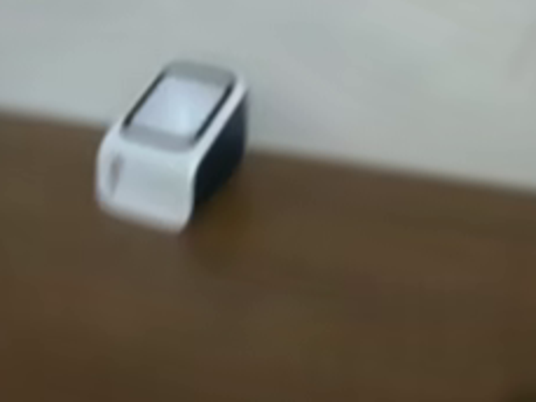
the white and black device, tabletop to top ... 0.09m
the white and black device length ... 0.15m
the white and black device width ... 0.10m
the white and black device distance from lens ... 0.60m
